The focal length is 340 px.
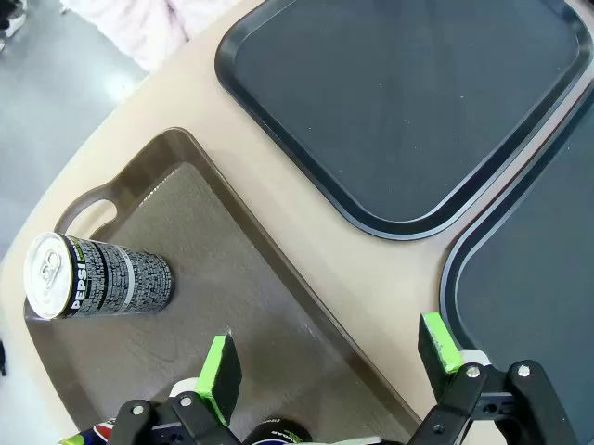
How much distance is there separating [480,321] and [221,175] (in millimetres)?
231

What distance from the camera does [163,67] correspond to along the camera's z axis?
30.4 centimetres

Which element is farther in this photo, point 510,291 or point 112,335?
point 112,335

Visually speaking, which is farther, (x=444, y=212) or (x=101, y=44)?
(x=101, y=44)

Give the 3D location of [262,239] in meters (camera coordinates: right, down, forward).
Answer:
(-0.026, 0.009, 0.252)

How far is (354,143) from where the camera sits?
0.250 meters

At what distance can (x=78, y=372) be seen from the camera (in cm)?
27.8

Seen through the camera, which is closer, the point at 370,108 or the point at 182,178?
the point at 370,108

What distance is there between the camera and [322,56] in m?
0.265

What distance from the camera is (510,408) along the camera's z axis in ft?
0.231

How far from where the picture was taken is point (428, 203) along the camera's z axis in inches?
9.20

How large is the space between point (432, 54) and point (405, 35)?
3.0cm

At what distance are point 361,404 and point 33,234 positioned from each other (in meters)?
0.396

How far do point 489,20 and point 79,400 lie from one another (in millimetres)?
560

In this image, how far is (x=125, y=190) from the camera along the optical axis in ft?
0.914

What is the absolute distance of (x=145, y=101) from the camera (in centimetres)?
30.2

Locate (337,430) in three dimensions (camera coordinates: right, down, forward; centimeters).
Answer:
(3.1, 15.5, 22.4)
